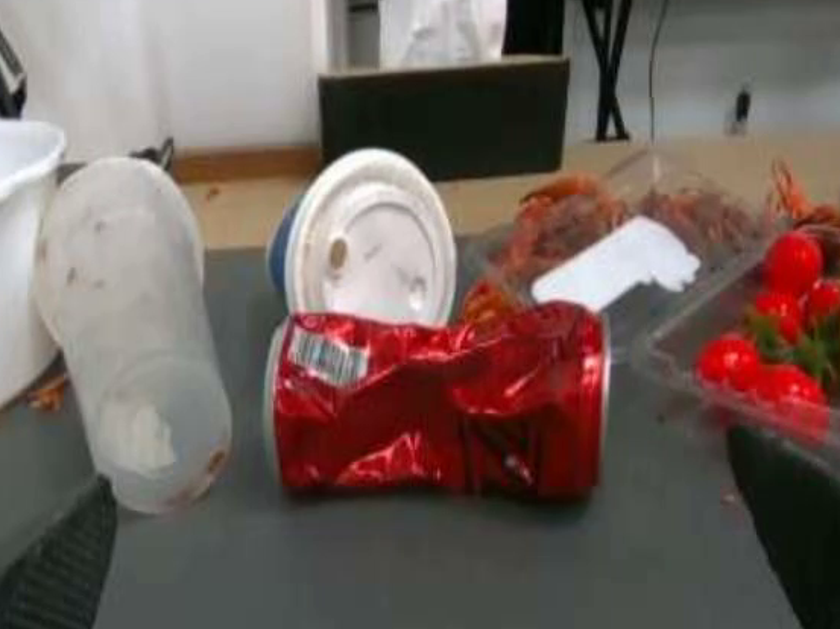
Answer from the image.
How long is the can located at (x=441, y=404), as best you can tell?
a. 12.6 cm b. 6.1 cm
a.

